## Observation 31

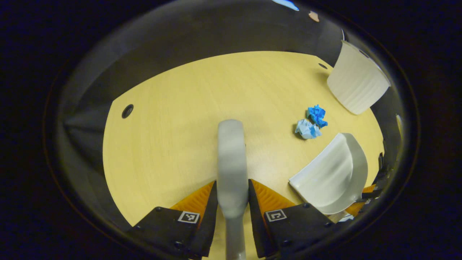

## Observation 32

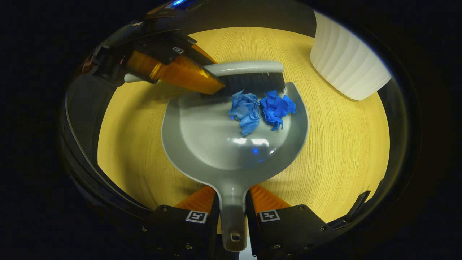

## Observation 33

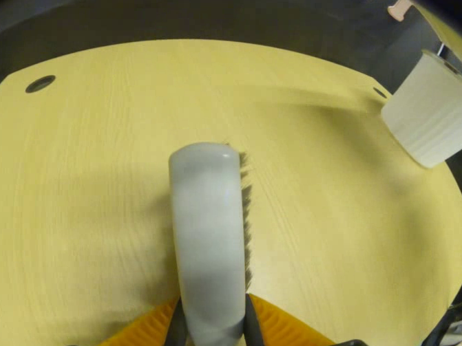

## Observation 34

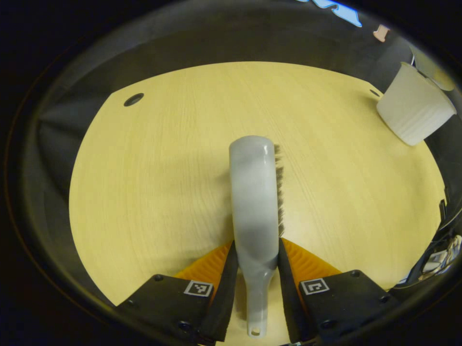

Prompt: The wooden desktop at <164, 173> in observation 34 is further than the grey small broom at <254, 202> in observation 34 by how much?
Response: approx. 0.079 m

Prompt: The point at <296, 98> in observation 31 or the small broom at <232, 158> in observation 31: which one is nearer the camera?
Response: the small broom at <232, 158> in observation 31

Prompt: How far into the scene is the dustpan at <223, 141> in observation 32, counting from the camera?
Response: approx. 0.172 m

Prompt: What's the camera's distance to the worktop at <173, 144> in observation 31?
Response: approx. 0.207 m

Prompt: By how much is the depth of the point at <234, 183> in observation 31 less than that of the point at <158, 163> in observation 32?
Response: 0.075 m

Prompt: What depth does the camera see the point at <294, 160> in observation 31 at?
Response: approx. 0.194 m

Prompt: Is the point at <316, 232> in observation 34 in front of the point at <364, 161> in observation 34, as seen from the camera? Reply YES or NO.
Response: YES

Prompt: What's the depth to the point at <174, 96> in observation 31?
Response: approx. 0.260 m

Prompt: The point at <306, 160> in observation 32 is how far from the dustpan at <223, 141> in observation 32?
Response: approx. 0.138 m

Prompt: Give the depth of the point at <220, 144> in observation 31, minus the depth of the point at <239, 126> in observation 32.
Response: -0.030 m

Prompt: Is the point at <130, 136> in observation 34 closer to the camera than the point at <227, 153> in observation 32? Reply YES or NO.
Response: NO

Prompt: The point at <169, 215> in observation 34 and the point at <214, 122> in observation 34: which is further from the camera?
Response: the point at <214, 122> in observation 34

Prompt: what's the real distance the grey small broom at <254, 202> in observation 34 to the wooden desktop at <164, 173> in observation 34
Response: approx. 0.132 m

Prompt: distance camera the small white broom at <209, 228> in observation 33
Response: approx. 0.102 m

